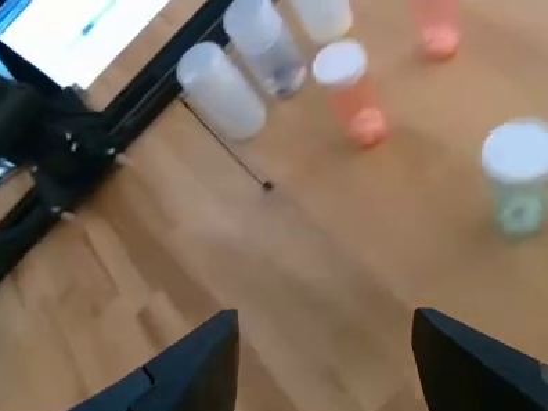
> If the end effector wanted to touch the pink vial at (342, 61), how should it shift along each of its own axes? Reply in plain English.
Using the gripper's own axes, the move from the fingertips to the pink vial at (342, 61) is 14 millimeters right, 65 millimeters up and 142 millimeters forward.
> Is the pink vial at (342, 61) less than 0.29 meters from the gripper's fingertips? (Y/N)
Y
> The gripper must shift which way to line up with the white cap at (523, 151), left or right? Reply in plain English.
Horizontally, the white cap at (523, 151) is offset from the gripper to the right.
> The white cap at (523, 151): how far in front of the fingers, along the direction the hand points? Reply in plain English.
The white cap at (523, 151) lies ahead of the gripper tips, along the gripper axis, by 70 millimeters.
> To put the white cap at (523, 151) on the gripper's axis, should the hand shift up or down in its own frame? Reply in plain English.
To aim directly at the white cap at (523, 151), the end effector must shift, in its own frame, up.
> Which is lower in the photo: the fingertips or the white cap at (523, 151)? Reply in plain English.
In the photo, the fingertips appear lower than the white cap at (523, 151).
